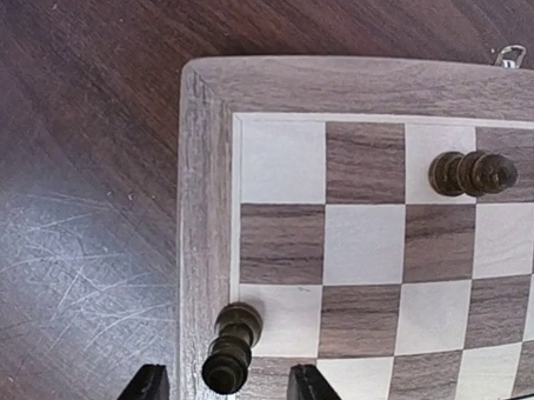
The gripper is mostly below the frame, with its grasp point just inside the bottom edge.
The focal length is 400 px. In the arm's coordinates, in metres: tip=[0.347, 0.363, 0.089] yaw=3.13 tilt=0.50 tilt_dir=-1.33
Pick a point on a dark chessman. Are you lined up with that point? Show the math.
Dark chessman: pixel (231, 346)
Where the gripper would land: (229, 380)
Error right in the image ≈ -0.001 m
Error up in the image ≈ 0.006 m
Image right, in the arm's axes = (cos(yaw), sin(yaw)) = (cos(3.13), sin(3.13)) = (-1.000, 0.012)
Image up, in the arm's axes = (-sin(yaw), cos(yaw)) = (-0.012, -1.000)
Move = error right * image right + error up * image up = -0.001 * (-1.000, 0.012) + 0.006 * (-0.012, -1.000) = (0.001, -0.006) m
Goal = tip + move = (0.347, 0.363) + (0.001, -0.006) = (0.348, 0.357) m
Distance to move = sqrt(0.001^2 + (-0.006)^2) = 0.006 m
Lined up (within 0.02 m)? 0.006 < 0.02, so yes
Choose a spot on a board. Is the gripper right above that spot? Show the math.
Board: pixel (204, 187)
Where the gripper would land: (229, 380)
Error right in the image ≈ -0.015 m
Error up in the image ≈ 0.053 m
Image right, in the arm's axes = (cos(yaw), sin(yaw)) = (cos(3.13), sin(3.13)) = (-1.000, 0.012)
Image up, in the arm's axes = (-sin(yaw), cos(yaw)) = (-0.012, -1.000)
Move = error right * image right + error up * image up = -0.015 * (-1.000, 0.012) + 0.053 * (-0.012, -1.000) = (0.014, -0.053) m
Goal = tip + move = (0.347, 0.363) + (0.014, -0.053) = (0.361, 0.310) m
Distance to move = sqrt(0.014^2 + (-0.053)^2) = 0.055 m
Lined up (within 0.02 m)? 0.055 >= 0.02, so no
